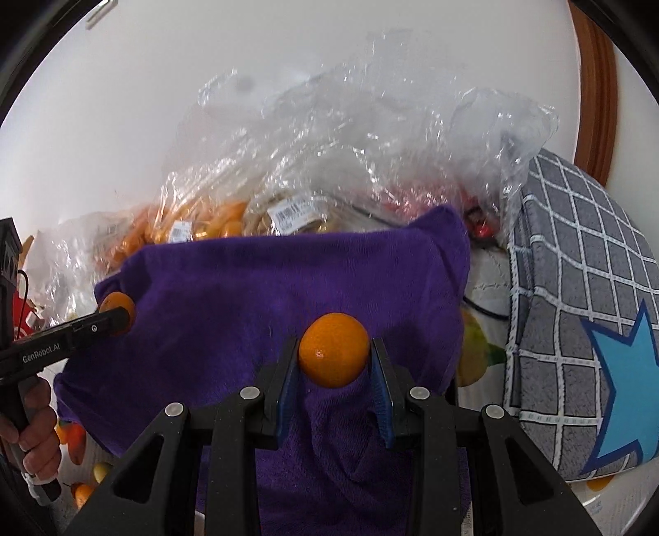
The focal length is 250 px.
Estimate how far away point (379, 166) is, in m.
0.230
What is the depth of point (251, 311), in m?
0.200
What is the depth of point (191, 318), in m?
0.204
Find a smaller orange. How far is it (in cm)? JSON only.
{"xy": [333, 354], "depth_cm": 10.3}
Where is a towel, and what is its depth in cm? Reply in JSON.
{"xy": [220, 306], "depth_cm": 21.0}
